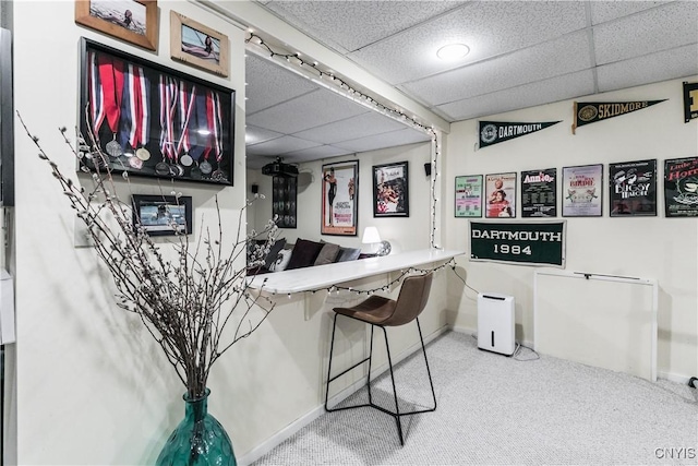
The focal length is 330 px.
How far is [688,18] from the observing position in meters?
1.78

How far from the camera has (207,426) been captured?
1.26 m

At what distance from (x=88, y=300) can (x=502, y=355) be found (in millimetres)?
3032

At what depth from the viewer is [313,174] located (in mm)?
4918

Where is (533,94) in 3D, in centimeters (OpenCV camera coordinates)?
(156, -117, 281)

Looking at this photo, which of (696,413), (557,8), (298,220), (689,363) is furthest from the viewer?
(298,220)

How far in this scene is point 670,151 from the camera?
2.53m

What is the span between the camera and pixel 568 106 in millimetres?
2941

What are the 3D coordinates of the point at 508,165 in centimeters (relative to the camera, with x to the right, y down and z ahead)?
(156, -66, 325)

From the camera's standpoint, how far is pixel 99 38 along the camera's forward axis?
1174 millimetres

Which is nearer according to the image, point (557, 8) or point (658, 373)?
point (557, 8)

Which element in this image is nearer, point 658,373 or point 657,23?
point 657,23

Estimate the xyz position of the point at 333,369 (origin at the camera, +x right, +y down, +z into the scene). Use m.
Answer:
(-0.10, 0.87, 2.14)

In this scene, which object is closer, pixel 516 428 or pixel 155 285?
pixel 155 285

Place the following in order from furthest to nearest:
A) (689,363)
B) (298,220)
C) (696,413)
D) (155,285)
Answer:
(298,220) > (689,363) > (696,413) > (155,285)

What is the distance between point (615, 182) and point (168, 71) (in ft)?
10.6

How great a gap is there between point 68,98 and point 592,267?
359cm

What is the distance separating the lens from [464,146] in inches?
139

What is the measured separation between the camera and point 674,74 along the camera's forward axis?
244 centimetres

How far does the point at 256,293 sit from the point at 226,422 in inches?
24.0

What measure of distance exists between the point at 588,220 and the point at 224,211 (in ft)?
9.72

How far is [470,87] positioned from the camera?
2.68 metres

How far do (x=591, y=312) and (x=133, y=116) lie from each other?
11.2ft
